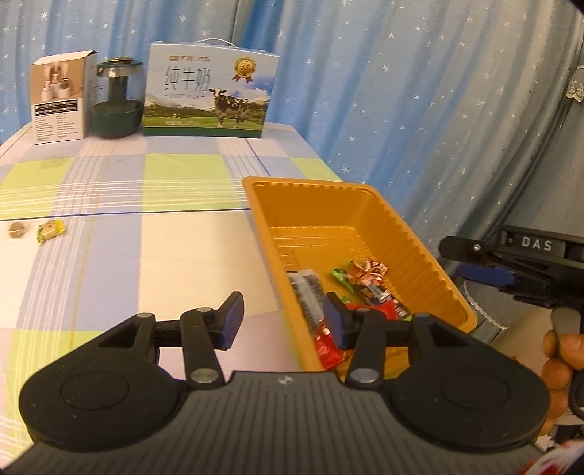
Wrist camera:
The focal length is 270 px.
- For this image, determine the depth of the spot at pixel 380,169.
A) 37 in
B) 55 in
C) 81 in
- A
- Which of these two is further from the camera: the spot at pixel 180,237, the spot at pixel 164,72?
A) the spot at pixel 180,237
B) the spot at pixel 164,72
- B
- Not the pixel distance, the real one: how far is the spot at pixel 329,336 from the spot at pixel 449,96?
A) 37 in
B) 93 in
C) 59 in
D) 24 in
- A
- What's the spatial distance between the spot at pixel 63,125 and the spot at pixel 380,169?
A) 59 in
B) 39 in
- B
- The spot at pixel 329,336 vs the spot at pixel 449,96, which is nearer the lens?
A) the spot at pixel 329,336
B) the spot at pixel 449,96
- A
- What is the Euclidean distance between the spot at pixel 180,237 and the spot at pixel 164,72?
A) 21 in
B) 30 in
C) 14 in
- C
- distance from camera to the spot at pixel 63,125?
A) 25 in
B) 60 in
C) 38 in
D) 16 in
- D
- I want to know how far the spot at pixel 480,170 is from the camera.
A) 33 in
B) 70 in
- A
